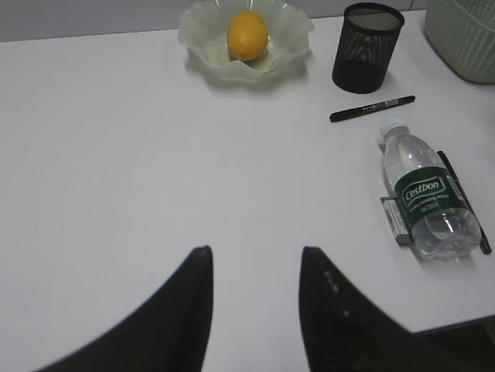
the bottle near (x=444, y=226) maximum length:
16.3 cm
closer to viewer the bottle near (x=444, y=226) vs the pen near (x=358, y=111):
The bottle
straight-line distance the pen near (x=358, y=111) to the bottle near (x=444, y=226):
21.9 cm
